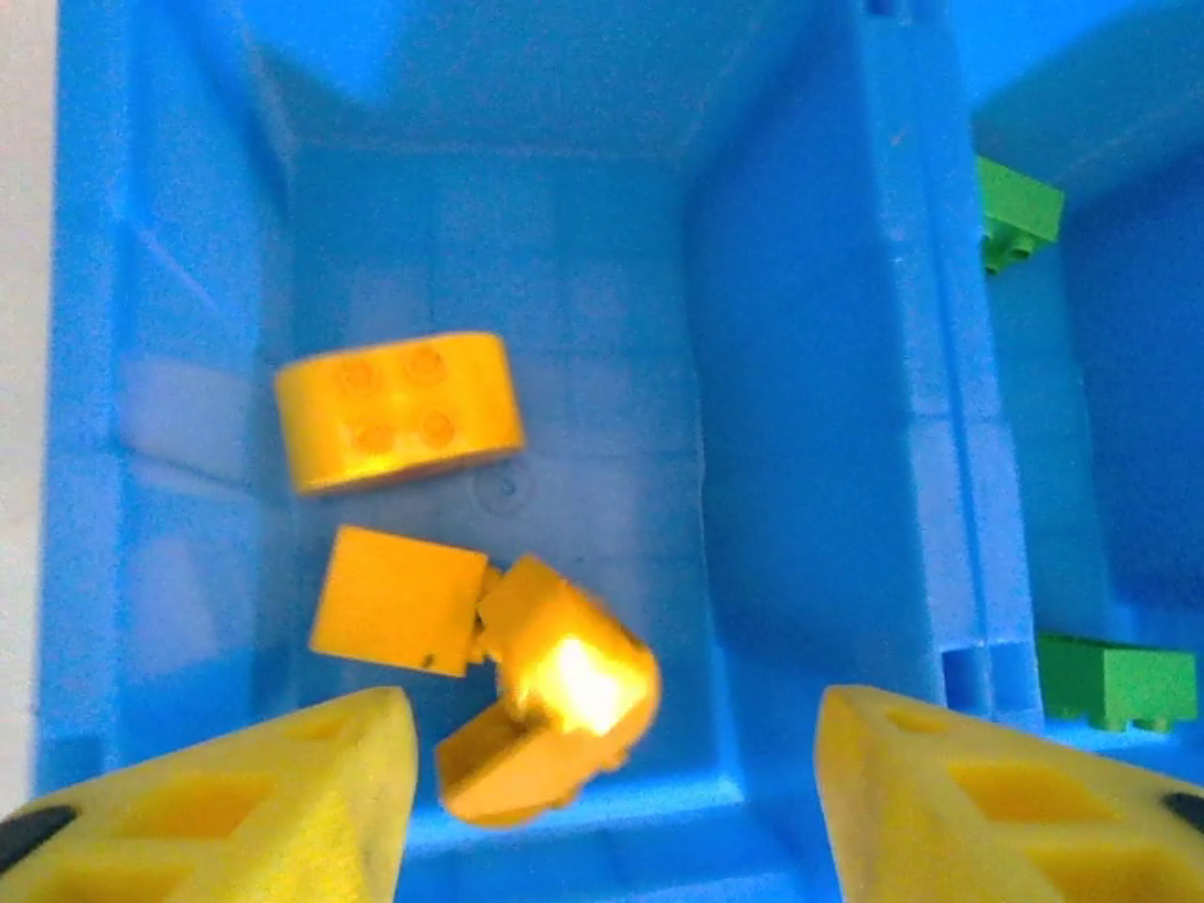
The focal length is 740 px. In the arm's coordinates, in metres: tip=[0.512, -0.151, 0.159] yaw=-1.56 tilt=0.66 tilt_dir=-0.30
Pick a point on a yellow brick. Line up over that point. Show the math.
Yellow brick: pixel (424, 405)
Going straight down, the gripper lands at: (535, 662)
Error right in the image: about -0.026 m
Error up in the image: about 0.061 m
Image right, in the arm's axes = (cos(yaw), sin(yaw)) = (cos(-1.56), sin(-1.56)) = (0.011, -1.000)
Image up, in the arm's axes = (-sin(yaw), cos(yaw)) = (1.000, 0.011)
Move = error right * image right + error up * image up = -0.026 * (0.011, -1.000) + 0.061 * (1.000, 0.011) = (0.061, 0.027) m
New position = tip + move = (0.512, -0.151) + (0.061, 0.027) = (0.573, -0.124) m
Length of the move = sqrt(0.061^2 + 0.027^2) = 0.067 m
Lined up before moving (within 0.02 m)? 0.067 >= 0.02, so no
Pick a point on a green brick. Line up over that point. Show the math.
Green brick: pixel (1114, 685)
Going straight down, the gripper lands at: (535, 662)
Error right in the image: about 0.167 m
Error up in the image: about -0.014 m
Image right, in the arm's axes = (cos(yaw), sin(yaw)) = (cos(-1.56), sin(-1.56)) = (0.011, -1.000)
Image up, in the arm's axes = (-sin(yaw), cos(yaw)) = (1.000, 0.011)
Move = error right * image right + error up * image up = 0.167 * (0.011, -1.000) + (-0.014) * (1.000, 0.011) = (-0.012, -0.167) m
New position = tip + move = (0.512, -0.151) + (-0.012, -0.167) = (0.500, -0.318) m
Length of the move = sqrt((-0.012)^2 + (-0.167)^2) = 0.167 m
Lined up before moving (within 0.02 m)? 0.167 >= 0.02, so no
